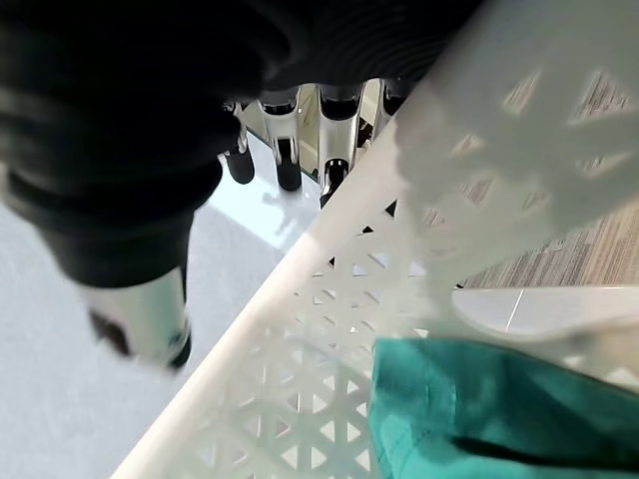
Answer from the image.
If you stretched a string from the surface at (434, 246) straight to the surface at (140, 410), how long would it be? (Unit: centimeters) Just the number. 47.9
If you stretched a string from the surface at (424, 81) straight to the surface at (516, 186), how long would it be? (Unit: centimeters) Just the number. 5.4
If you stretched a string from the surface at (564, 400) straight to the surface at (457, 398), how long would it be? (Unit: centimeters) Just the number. 3.4
